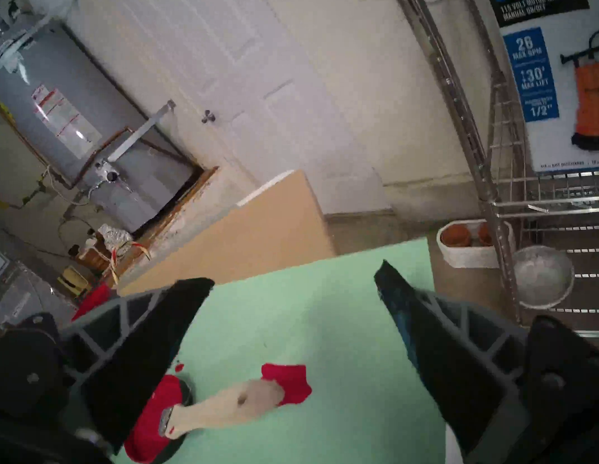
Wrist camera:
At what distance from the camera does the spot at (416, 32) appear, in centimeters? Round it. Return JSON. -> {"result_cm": 25}
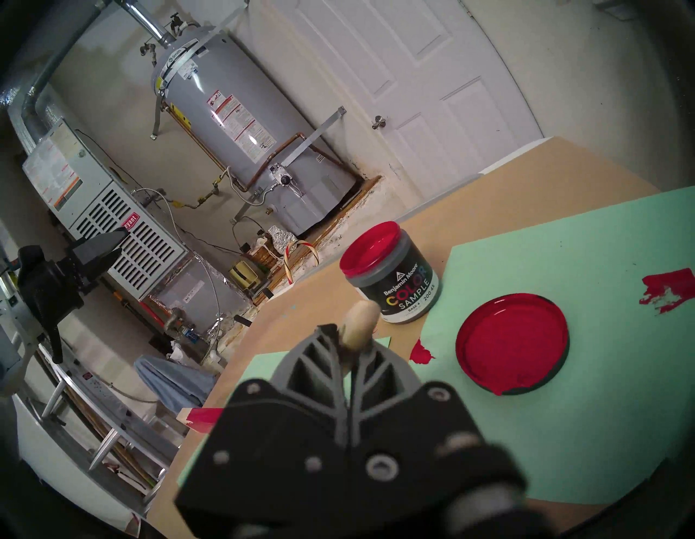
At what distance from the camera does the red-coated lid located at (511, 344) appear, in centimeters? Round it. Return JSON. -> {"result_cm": 16}
